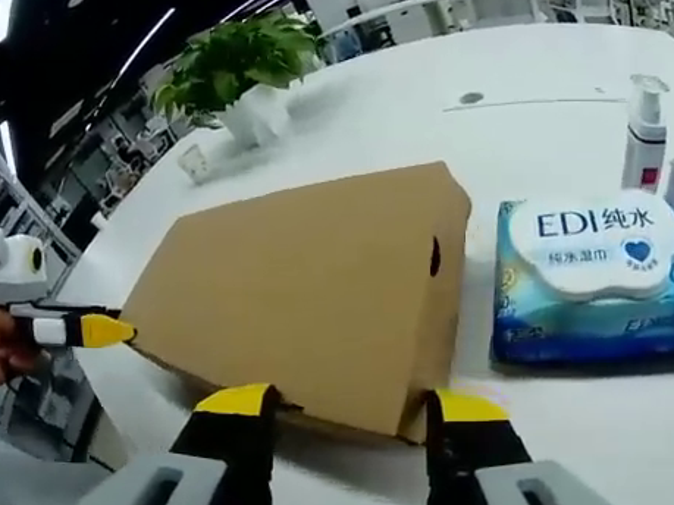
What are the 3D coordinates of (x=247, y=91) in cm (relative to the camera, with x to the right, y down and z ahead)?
(-19.0, -33.4, 56.6)

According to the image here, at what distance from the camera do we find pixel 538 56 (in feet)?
1.397

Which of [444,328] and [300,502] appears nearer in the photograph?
[444,328]

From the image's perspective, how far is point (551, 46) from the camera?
44.2cm

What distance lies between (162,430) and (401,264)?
1.001ft

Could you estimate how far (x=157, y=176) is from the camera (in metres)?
1.124

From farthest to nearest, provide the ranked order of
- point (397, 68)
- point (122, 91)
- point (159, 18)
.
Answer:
point (122, 91)
point (159, 18)
point (397, 68)

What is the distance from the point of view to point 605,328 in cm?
11.0

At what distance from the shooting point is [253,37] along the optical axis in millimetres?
497

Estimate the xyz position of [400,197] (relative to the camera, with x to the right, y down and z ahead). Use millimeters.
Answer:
(32, -28, 152)

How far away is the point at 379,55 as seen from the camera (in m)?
0.855

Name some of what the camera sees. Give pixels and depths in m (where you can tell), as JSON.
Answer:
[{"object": "bottle", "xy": [645, 132]}, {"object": "plant", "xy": [235, 71], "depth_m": 0.516}, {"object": "desk", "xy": [601, 438]}, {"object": "box", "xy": [314, 292], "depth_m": 0.142}]

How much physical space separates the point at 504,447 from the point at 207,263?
7.94 inches

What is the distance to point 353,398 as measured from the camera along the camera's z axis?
4.13 inches

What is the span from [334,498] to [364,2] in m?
5.601

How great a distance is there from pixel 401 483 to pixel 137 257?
674 millimetres

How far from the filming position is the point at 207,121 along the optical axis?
66.2 cm

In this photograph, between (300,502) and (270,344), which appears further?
(300,502)
